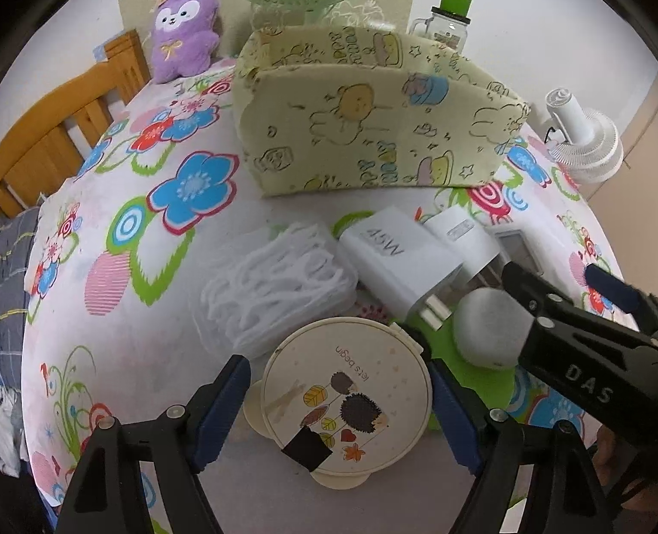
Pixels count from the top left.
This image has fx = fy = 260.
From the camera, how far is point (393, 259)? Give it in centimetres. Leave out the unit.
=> 13.1
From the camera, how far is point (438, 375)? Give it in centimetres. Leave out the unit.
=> 9.1
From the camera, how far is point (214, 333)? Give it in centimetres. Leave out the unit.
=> 12.5
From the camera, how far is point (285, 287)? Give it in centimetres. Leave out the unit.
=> 13.2
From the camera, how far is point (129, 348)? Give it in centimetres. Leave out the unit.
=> 12.9
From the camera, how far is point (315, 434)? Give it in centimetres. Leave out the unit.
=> 9.4
